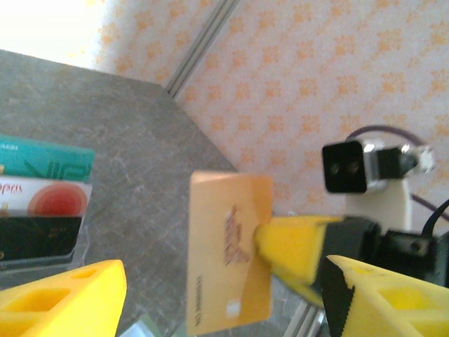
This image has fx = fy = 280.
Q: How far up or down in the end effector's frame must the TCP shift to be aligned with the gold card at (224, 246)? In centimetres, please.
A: 3.4 cm down
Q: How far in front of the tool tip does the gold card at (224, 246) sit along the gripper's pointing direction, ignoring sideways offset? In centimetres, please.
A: about 5.1 cm
